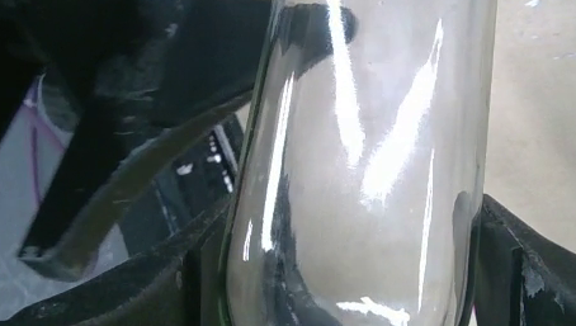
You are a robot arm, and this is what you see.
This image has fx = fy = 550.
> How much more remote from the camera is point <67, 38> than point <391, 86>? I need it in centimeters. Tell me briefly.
Just about 4.6 cm.
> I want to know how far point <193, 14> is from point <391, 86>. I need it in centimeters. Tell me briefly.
Somewhere around 9.4 cm.
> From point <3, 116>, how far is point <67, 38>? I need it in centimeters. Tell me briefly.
I'd say 2.8 cm.
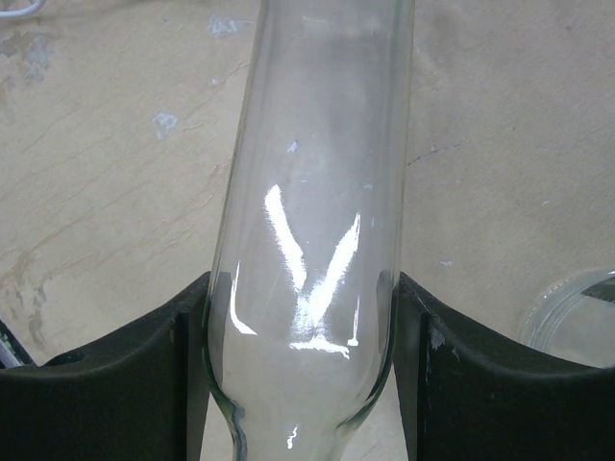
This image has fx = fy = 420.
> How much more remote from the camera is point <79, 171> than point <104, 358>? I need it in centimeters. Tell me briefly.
Just about 20.2 cm.
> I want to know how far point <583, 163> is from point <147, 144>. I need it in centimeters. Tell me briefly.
Somewhere around 24.9 cm.
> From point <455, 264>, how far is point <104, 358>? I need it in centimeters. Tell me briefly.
I'd say 19.0 cm.
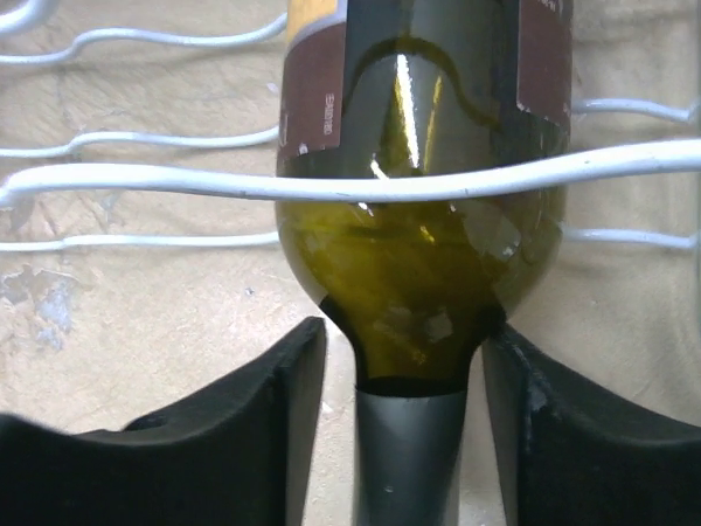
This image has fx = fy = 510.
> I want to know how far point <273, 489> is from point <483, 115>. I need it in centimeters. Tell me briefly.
Somewhere around 7.9 cm.
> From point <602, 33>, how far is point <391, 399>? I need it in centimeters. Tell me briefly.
I'd say 14.2 cm.
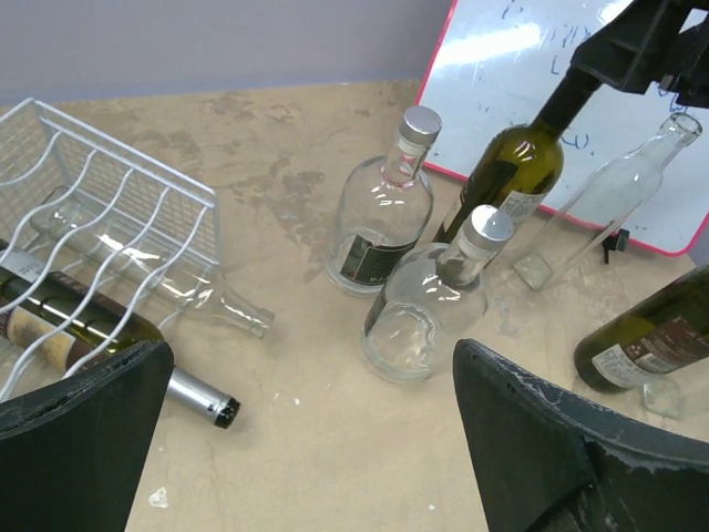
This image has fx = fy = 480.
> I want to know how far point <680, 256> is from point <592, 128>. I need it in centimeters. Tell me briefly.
Somewhere around 25.5 cm.
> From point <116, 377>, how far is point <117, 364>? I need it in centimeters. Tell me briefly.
I'd say 0.5 cm.
